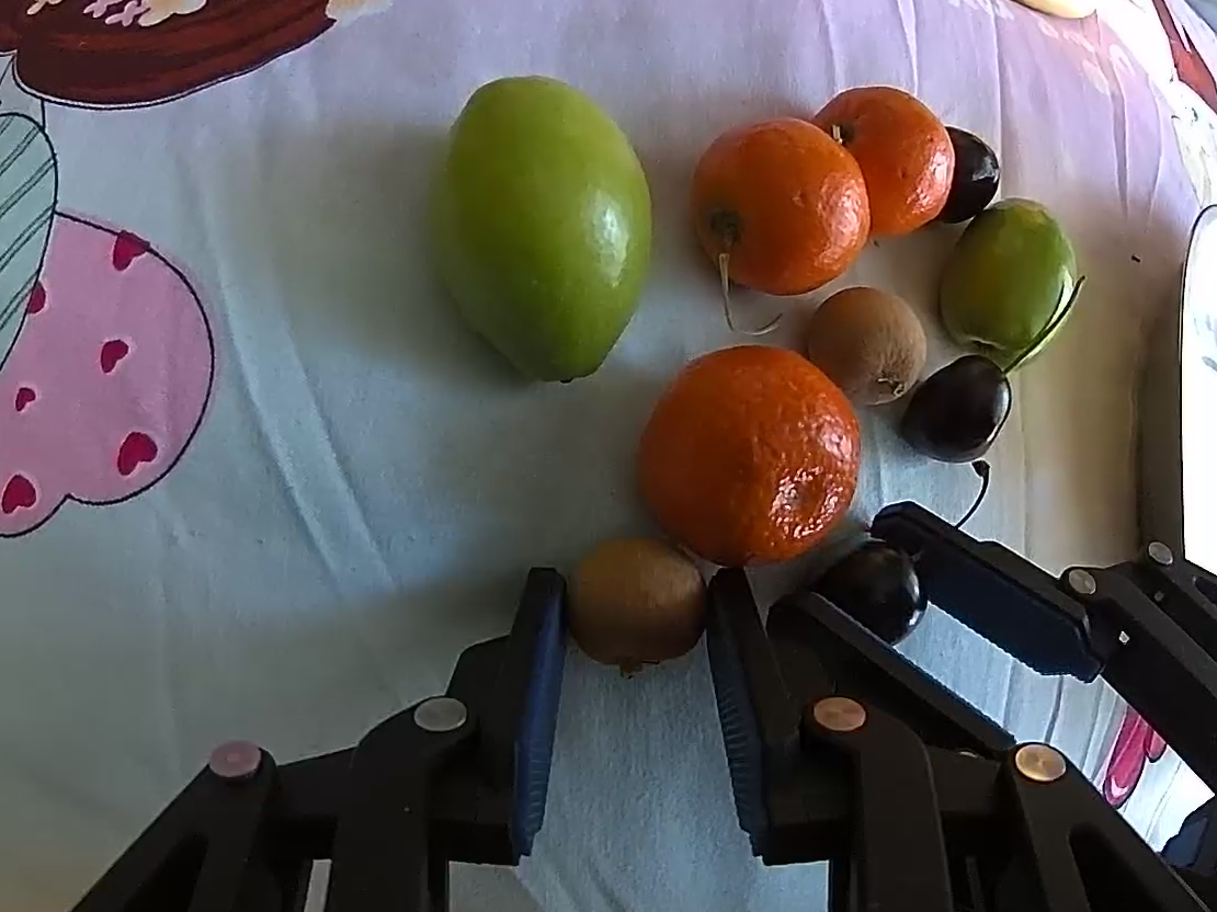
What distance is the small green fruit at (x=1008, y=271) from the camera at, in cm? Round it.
14 cm.
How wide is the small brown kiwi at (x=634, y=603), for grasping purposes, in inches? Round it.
1 in.
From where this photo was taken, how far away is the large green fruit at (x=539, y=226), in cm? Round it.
10 cm.
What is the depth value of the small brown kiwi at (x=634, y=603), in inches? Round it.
4 in.
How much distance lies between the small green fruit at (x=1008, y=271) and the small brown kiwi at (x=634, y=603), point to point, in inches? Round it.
5 in.
